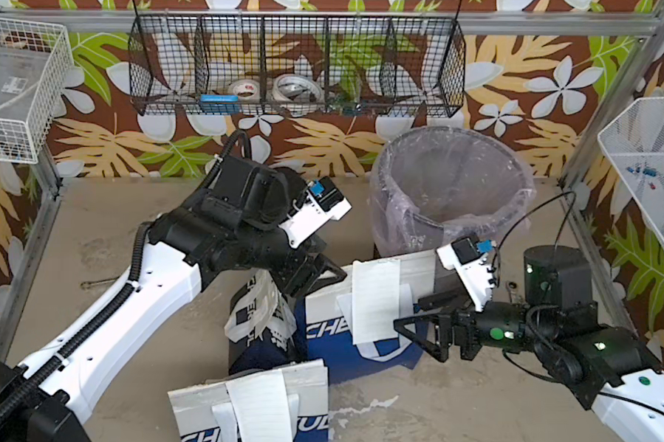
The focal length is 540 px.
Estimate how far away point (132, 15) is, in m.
0.920
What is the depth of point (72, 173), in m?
1.263
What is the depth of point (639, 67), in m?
1.014
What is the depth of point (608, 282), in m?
1.125
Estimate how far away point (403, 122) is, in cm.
115.0
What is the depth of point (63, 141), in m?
1.192
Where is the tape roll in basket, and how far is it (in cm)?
(295, 91), 98.9 cm
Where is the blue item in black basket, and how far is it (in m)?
(211, 102), 0.918 m
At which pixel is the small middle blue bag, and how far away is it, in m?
(261, 350), 0.843 m
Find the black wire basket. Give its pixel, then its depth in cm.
(202, 54), 98.5 cm
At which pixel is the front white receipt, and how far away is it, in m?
(260, 403), 0.678 m
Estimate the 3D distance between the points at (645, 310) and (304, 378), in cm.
72.9
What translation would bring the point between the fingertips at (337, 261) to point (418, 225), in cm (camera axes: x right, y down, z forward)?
12.7, -5.2, 5.1
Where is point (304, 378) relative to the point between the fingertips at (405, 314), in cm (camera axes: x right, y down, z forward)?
-14.1, 6.9, -6.6
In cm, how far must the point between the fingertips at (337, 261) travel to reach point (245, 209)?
19.4
